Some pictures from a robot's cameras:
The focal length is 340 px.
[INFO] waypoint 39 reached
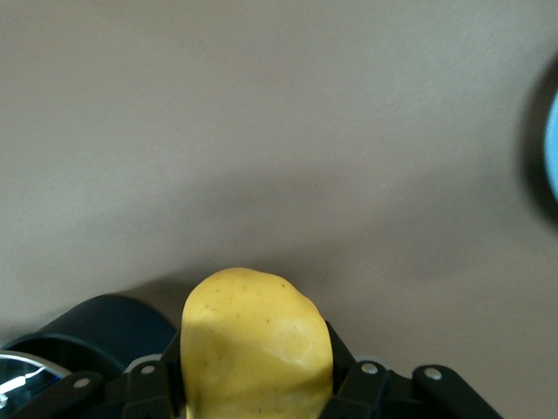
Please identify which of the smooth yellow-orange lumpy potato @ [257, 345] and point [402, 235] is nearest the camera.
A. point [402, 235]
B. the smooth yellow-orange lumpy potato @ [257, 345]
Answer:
B
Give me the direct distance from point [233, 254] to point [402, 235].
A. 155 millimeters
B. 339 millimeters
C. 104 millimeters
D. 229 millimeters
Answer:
A
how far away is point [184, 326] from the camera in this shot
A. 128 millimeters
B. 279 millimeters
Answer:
A
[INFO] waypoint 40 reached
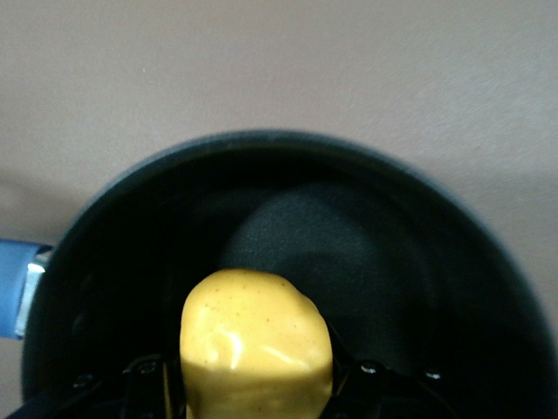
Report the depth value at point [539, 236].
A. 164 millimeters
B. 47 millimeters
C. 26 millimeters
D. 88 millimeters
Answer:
A
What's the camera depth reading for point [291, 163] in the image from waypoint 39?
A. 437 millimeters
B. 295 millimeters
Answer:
B
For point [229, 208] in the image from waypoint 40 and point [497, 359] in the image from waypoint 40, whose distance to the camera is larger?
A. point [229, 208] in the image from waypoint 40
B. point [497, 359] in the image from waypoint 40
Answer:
A
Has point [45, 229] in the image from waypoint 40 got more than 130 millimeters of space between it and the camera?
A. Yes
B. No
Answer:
A
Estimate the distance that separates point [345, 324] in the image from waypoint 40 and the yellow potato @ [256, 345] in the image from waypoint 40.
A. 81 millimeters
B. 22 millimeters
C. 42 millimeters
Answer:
A
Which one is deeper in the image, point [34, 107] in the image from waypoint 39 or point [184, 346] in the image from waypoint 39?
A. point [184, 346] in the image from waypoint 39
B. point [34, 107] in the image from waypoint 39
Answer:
B
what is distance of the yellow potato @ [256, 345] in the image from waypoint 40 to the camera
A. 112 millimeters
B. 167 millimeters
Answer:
A
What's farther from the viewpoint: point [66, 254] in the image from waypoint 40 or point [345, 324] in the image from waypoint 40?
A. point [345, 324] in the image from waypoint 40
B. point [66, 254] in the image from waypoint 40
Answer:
A
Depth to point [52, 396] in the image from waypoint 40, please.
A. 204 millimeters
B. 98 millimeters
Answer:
B
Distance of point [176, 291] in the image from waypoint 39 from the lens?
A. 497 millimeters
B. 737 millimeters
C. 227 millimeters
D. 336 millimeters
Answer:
D
